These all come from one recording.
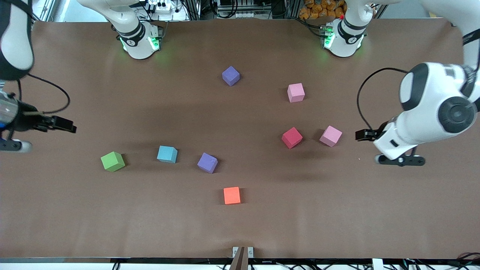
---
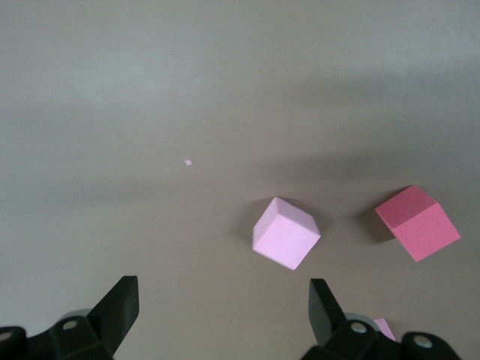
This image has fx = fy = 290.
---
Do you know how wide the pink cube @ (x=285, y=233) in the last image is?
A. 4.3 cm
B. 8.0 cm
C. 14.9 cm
B
